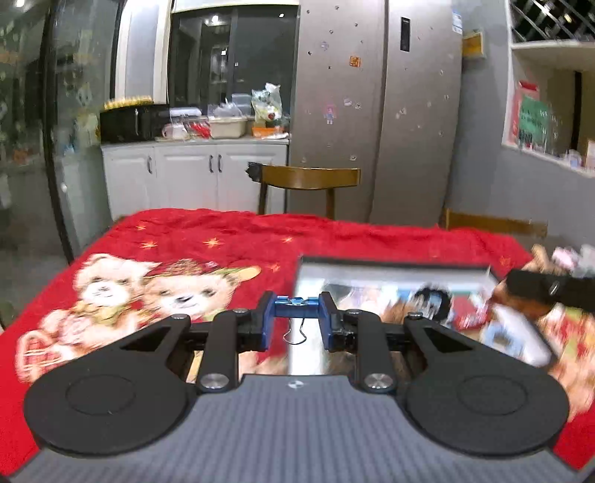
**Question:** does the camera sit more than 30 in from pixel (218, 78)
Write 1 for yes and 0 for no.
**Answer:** 1

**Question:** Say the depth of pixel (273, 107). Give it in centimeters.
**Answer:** Roughly 176.9 cm.

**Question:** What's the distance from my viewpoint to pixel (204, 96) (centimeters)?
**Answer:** About 193.0 cm.

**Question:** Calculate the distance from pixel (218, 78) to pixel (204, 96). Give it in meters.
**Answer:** Looks like 0.182 m.

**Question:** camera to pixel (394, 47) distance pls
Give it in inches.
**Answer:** Roughly 44.2 in from the viewpoint.

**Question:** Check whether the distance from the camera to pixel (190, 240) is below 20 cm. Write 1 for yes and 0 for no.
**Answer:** 0

